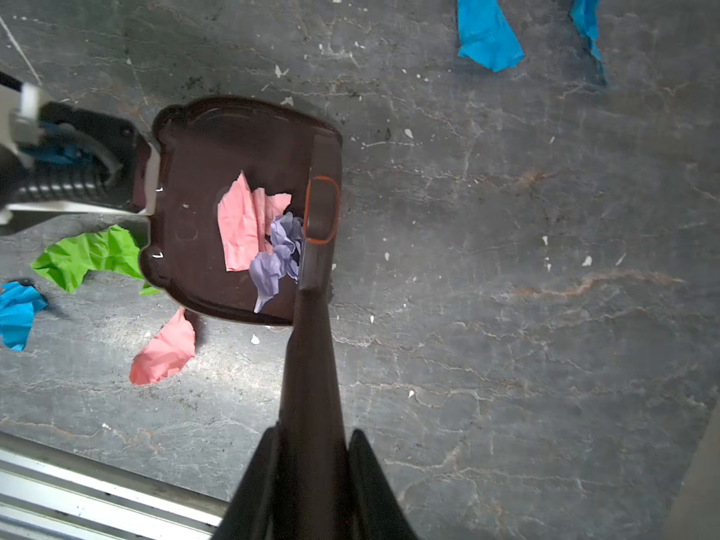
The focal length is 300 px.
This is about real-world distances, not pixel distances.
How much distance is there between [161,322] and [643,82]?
0.487 meters

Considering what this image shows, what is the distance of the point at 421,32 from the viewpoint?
0.915 ft

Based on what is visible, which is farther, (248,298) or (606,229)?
(606,229)

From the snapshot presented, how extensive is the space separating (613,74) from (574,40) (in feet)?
0.153

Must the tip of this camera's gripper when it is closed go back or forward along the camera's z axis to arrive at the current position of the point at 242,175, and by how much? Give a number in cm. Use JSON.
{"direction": "forward", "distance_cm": 13.5}

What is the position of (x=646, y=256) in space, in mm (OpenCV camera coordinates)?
(269, -12, 337)

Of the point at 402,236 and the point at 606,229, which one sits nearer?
the point at 402,236

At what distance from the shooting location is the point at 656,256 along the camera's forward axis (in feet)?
1.113

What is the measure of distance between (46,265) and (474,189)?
0.383m

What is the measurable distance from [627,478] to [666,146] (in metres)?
0.306

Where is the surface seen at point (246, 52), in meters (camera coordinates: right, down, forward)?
(-0.099, -0.176, 0.249)

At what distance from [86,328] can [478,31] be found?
426 mm

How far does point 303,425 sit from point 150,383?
0.243 m

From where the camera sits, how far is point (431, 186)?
0.953ft

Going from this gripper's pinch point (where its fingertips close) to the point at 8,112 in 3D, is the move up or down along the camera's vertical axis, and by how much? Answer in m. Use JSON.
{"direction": "up", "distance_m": 0.105}

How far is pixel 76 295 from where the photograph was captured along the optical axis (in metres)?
0.235

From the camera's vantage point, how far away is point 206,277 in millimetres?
231

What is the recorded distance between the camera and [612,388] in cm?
34.1

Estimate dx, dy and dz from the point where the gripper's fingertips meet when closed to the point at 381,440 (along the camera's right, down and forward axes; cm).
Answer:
(3.4, 10.4, 20.6)

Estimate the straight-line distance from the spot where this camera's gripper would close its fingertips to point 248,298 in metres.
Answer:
0.172

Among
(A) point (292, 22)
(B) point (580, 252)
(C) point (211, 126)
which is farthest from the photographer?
(B) point (580, 252)

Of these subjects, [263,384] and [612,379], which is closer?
[263,384]

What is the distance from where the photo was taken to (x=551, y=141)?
1.017ft

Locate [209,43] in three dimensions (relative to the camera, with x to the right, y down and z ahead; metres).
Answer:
(-0.129, -0.182, 0.243)

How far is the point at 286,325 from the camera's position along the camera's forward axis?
0.256 m

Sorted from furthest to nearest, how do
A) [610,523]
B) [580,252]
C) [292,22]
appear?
[610,523] > [580,252] > [292,22]

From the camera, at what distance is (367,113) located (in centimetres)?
27.4
